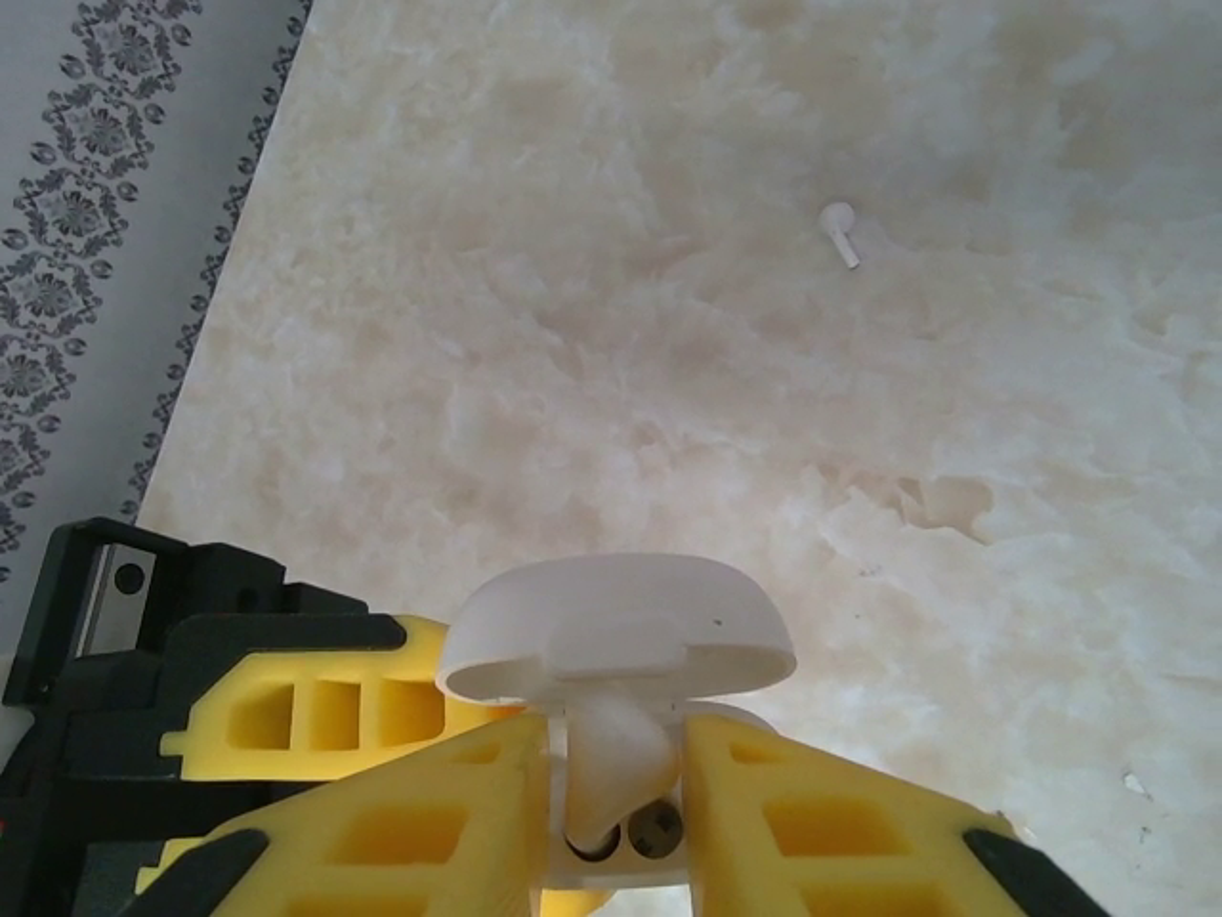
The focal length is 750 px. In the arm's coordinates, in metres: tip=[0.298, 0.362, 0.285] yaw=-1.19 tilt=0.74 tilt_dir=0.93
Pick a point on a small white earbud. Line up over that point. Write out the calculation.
Small white earbud: at (613, 751)
Spot straight below the gripper: (616, 750)
Offset right in the image ≈ 0.002 m
Offset up in the image ≈ 0.000 m
Image right, in the arm's axes = (cos(yaw), sin(yaw)) = (cos(-1.19), sin(-1.19)) = (0.372, -0.928)
Image up, in the arm's axes = (-sin(yaw), cos(yaw)) = (0.928, 0.372)
Move = offset right * image right + offset up * image up = 0.002 * (0.372, -0.928) + 0.000 * (0.928, 0.372) = (0.001, -0.002) m
New position = tip + move = (0.298, 0.362) + (0.001, -0.002) = (0.299, 0.360) m
Distance to move = sqrt(0.001^2 + (-0.002)^2) = 0.002 m
Lined up to begin with (within 0.02 m)? 0.002 < 0.02, so yes
